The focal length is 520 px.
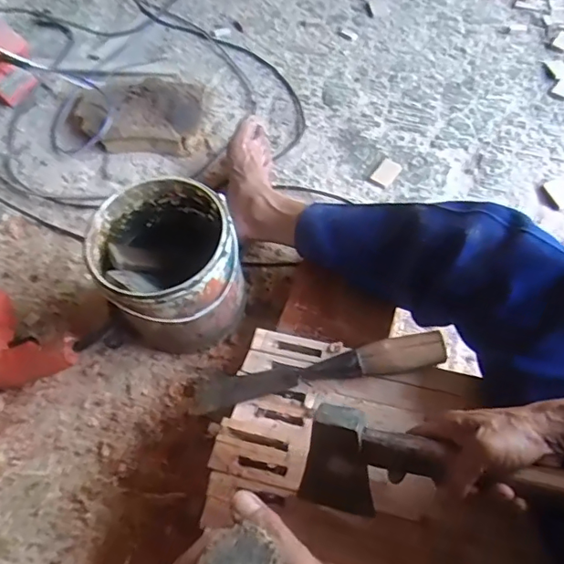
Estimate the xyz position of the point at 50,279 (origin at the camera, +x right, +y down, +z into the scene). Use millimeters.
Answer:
(-365, -4, 854)

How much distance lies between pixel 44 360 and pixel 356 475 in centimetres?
46.8

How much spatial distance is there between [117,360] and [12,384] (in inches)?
5.42

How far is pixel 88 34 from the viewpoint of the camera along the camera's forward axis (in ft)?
3.77

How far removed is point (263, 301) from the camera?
2.697 feet

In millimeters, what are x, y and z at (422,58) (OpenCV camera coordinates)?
(293, -465, 1077)

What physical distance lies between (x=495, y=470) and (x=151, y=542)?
0.44m

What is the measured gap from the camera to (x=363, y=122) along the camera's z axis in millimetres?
986

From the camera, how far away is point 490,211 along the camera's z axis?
0.58 metres

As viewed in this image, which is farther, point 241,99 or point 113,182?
point 241,99

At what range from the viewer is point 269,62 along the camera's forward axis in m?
1.09

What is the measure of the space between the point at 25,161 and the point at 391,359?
77.7cm

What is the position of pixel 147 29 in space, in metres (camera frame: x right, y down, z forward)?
(-0.290, -0.546, 1.152)

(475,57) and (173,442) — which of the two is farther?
(475,57)

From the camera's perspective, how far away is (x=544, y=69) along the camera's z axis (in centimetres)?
104.1

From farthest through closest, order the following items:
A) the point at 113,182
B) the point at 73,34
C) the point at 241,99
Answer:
the point at 73,34 > the point at 241,99 > the point at 113,182

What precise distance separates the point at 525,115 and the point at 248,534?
37.60 inches

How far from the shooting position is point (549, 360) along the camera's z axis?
0.49 metres

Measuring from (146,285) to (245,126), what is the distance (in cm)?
34.2

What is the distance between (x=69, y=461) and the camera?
718 millimetres

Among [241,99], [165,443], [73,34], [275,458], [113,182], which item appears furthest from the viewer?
[73,34]

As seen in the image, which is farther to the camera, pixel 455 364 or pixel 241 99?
pixel 241 99

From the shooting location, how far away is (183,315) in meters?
0.68
